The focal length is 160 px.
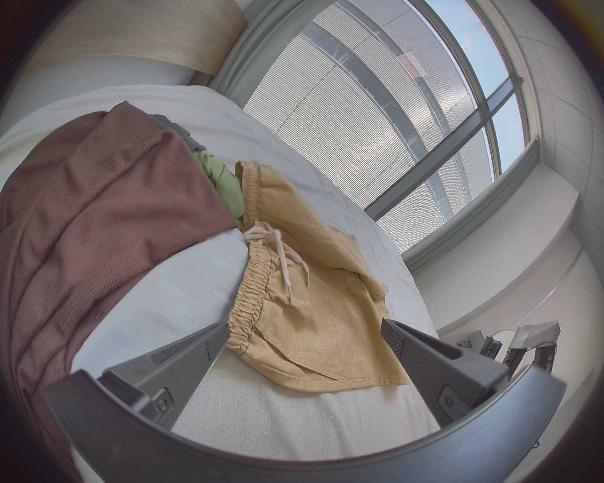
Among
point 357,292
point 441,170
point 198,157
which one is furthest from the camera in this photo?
point 441,170

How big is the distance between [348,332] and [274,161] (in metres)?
0.535

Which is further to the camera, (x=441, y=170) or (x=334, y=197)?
(x=441, y=170)

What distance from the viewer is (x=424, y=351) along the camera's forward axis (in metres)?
0.052

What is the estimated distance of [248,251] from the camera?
0.189 m

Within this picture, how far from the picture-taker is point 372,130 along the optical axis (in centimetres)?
100.9

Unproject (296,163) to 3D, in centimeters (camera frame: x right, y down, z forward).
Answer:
(-2.8, -36.3, 71.5)

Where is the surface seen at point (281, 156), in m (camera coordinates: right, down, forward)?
(-0.087, -0.358, 0.632)

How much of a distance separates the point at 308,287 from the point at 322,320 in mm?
57

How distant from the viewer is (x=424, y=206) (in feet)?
4.497

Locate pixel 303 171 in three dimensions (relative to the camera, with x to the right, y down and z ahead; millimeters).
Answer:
(4, -320, 708)

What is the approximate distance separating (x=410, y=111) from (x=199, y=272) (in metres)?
1.581

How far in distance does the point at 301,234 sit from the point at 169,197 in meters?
0.181

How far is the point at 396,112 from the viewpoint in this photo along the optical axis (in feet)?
2.989

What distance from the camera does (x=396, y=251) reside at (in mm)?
1269

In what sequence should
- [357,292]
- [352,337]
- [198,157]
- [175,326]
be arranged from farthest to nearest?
[357,292]
[352,337]
[198,157]
[175,326]

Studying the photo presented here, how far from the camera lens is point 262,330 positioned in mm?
146

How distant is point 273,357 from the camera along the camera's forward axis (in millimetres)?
140

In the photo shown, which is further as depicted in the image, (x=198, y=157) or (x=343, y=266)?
(x=343, y=266)

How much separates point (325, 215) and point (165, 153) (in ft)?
1.493

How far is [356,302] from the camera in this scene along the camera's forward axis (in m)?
0.303

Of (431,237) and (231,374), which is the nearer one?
(231,374)

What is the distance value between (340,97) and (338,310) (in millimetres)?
1254
